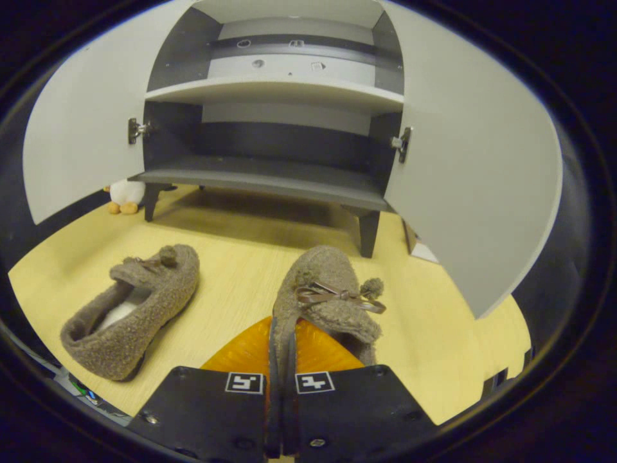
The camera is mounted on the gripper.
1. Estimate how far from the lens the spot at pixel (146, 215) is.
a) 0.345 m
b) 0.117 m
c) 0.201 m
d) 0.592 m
a)
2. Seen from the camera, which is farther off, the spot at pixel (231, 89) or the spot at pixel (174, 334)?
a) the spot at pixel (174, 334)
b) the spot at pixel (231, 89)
b)
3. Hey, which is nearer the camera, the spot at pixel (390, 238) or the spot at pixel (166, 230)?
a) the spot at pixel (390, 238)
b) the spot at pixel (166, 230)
b)
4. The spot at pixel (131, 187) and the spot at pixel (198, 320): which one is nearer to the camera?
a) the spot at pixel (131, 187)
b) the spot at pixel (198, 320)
b)
